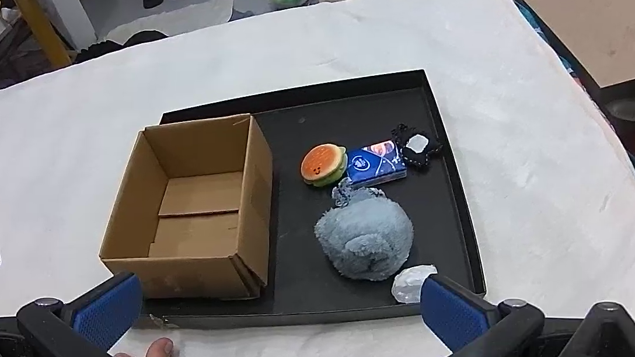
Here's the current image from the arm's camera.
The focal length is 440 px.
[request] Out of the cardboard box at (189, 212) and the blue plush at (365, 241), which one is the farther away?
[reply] The cardboard box, I'd say.
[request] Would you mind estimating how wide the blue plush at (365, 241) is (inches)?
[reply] I'd say 3.8 in.
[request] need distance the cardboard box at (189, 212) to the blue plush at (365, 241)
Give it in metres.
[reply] It comes to 0.242 m.
